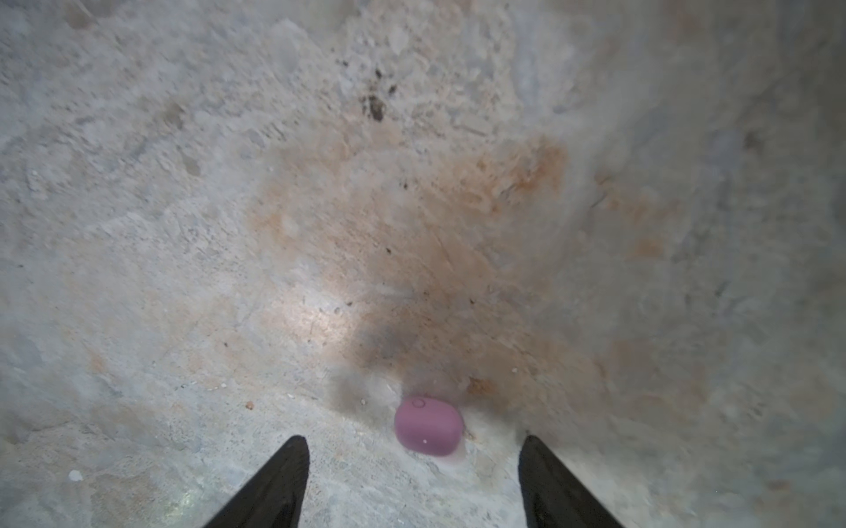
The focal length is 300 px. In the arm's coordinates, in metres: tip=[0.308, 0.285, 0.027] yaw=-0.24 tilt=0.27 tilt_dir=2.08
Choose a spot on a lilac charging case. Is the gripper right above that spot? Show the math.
Lilac charging case: pixel (427, 420)
Spot straight below the gripper: (405, 446)
Offset right in the picture ≈ 0.006 m
Offset up in the picture ≈ 0.009 m
Picture right, in the arm's axes = (cos(yaw), sin(yaw)) = (cos(-0.24), sin(-0.24)) = (0.971, -0.238)
Picture up, in the arm's axes = (-sin(yaw), cos(yaw)) = (0.238, 0.971)
Move = offset right · picture right + offset up · picture up = 0.006 · (0.971, -0.238) + 0.009 · (0.238, 0.971) = (0.008, 0.007) m
Goal = tip + move = (0.308, 0.285) + (0.008, 0.007) = (0.316, 0.292) m
Length of the move = √(0.008² + 0.007²) = 0.011 m
Lined up (within 0.02 m)? 0.011 < 0.02, so yes
